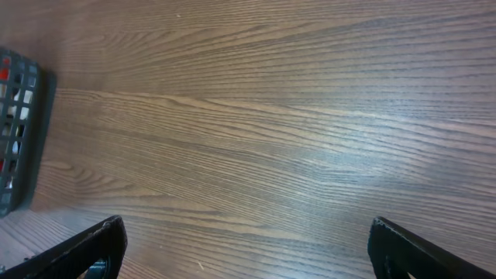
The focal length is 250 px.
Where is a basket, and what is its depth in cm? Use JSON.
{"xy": [28, 84], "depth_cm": 53.0}
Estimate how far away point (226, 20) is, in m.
0.407
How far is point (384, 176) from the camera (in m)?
0.285
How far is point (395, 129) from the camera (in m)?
0.287
